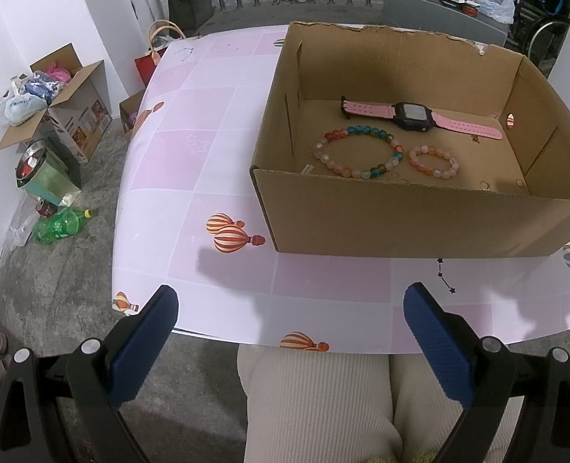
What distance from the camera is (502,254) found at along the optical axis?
212 mm

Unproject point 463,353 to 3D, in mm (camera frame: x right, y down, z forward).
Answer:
(49, 35, 62)

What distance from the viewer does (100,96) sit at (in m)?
1.01

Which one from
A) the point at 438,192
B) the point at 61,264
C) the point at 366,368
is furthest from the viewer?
the point at 61,264

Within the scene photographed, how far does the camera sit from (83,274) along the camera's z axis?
0.78 metres

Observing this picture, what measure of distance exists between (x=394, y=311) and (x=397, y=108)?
0.769 ft

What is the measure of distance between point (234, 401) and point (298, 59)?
28.30 inches

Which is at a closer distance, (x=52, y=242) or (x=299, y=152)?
(x=299, y=152)

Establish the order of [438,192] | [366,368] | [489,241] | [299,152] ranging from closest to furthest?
[438,192] < [489,241] < [366,368] < [299,152]

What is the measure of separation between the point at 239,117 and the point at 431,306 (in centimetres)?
32.9

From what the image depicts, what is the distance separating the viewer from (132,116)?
1090mm

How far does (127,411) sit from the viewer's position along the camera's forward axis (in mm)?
594

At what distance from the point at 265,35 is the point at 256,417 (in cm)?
60.8

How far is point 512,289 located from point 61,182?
4.318 ft

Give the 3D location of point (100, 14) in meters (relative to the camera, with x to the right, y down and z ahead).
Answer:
(-0.744, -0.830, 0.680)

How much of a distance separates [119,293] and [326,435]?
0.24 m

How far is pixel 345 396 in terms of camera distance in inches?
8.66

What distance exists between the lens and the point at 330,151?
0.29 meters

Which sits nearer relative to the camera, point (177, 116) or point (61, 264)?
point (177, 116)

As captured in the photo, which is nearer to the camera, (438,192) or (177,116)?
(438,192)

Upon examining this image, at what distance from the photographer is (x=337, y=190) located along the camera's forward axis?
0.15 metres

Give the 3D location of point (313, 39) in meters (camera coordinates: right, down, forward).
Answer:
(0.031, -0.212, 0.260)

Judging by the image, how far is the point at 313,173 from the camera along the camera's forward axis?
283mm
